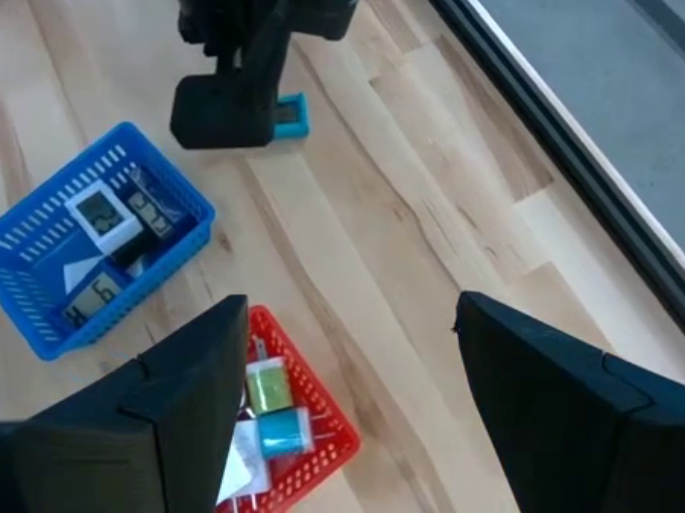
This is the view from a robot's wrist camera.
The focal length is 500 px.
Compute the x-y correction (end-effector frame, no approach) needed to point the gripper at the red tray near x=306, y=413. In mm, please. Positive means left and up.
[+19, -172]
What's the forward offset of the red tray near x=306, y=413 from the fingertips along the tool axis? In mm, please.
177
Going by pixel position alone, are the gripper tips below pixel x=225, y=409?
no
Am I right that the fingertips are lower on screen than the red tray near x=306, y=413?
no
